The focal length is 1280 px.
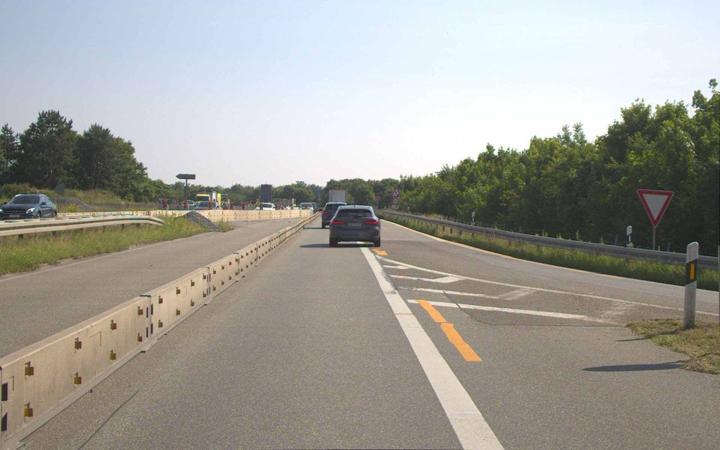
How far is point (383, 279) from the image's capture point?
997 inches

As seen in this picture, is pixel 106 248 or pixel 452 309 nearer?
pixel 452 309

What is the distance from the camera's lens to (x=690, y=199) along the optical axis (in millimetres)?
42183

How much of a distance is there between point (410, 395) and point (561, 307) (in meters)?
9.35

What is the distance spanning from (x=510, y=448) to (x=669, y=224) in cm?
3609

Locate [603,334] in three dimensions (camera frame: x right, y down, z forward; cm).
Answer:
(284, 131, 1484)

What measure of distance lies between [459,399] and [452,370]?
171 cm

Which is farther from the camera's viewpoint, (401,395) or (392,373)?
(392,373)

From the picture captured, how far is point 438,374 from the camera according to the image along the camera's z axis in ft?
37.0

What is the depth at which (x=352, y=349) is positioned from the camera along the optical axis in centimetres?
1331

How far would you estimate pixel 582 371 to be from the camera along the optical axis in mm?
11613

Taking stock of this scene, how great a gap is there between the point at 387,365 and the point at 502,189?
65767mm

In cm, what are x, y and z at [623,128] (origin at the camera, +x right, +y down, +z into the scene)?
(1072, -367, 5177)

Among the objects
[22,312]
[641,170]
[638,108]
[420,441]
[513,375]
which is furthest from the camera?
[638,108]

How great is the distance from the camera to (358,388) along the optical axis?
10423 mm

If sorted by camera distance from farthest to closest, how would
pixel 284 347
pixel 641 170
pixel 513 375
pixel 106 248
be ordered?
1. pixel 641 170
2. pixel 106 248
3. pixel 284 347
4. pixel 513 375

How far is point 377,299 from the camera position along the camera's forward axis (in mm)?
19936

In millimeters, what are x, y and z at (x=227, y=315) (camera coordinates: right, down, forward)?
(-1711, 1240, 16849)

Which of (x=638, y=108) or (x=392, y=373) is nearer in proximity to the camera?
(x=392, y=373)

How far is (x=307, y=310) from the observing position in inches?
699

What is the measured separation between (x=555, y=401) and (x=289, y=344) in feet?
14.6

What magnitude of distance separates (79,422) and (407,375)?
3.39m

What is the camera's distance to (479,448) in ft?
26.1
